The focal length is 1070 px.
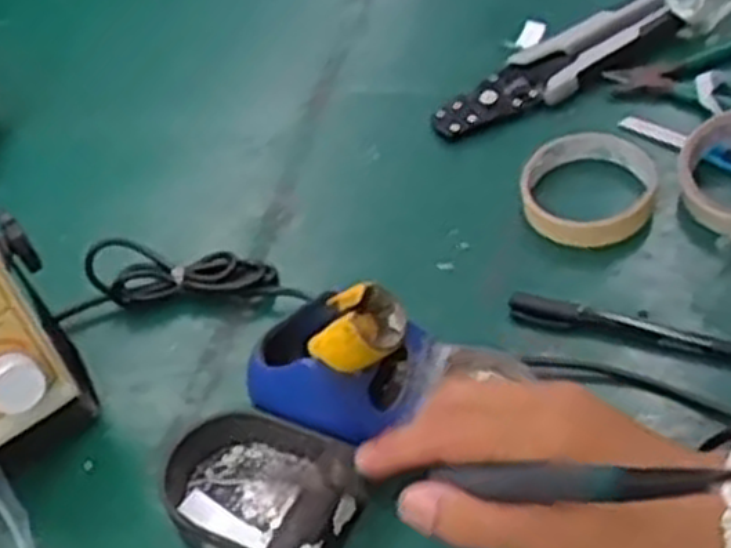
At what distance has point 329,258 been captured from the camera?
664 millimetres

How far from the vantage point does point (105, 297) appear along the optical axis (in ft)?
2.15

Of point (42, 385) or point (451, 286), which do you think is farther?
point (451, 286)

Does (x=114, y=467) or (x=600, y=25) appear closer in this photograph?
(x=114, y=467)

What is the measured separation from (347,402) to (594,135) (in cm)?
25.0

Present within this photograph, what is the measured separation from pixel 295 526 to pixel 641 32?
0.43 m

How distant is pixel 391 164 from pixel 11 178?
0.28 metres

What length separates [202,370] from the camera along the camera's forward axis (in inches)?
24.48

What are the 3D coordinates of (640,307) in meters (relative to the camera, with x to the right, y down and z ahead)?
(0.155, 0.019, 0.603)

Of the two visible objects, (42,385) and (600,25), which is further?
(600,25)

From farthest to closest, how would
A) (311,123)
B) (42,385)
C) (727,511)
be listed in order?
(311,123)
(42,385)
(727,511)

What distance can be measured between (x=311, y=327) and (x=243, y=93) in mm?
254

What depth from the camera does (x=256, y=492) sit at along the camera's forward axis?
56.0 centimetres

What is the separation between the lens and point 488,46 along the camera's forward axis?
780 mm

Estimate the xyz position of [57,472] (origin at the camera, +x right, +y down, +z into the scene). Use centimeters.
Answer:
(-17.0, 11.0, 59.4)

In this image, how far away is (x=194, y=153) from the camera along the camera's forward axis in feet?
2.35

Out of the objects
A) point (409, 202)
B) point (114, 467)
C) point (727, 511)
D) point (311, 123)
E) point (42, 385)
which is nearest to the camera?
point (727, 511)

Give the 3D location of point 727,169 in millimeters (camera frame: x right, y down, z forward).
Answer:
(223, -65, 660)

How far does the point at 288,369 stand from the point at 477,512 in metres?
0.16

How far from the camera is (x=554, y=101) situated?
0.72 metres

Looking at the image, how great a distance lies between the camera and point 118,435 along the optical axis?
60.6 centimetres

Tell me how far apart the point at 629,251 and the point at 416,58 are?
24.6 cm

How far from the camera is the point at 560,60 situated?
74.0 centimetres
